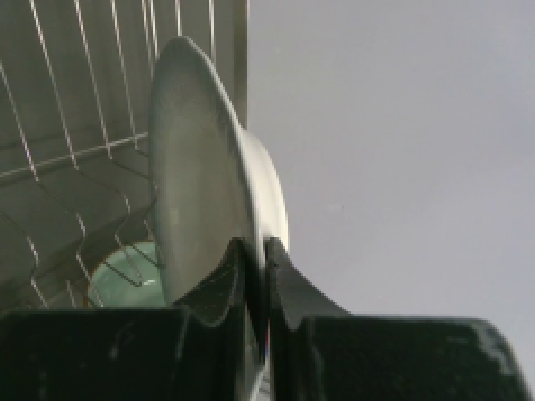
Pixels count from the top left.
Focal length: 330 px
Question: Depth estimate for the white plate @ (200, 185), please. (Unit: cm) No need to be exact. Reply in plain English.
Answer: The white plate @ (200, 185) sits about 20 centimeters away.

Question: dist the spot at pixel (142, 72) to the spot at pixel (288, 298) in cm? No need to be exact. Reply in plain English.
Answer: Approximately 30 centimeters.

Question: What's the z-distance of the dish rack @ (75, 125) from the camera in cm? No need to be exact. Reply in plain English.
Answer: The camera is 26 centimeters from the dish rack @ (75, 125).

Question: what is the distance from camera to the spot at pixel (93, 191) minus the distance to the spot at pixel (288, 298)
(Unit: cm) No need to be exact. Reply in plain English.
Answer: Estimated 21 centimeters.

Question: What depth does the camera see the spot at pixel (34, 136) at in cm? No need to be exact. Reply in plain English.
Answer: 24 centimeters.

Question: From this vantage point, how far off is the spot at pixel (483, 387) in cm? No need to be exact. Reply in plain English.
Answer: Looks like 3 centimeters.

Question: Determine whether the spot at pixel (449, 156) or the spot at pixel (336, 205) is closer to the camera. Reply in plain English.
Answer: I'd say the spot at pixel (449, 156).

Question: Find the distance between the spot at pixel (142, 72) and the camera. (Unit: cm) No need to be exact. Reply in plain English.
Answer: Maybe 31 centimeters.

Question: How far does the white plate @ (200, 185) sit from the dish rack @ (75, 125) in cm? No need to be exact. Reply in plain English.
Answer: ~14 centimeters

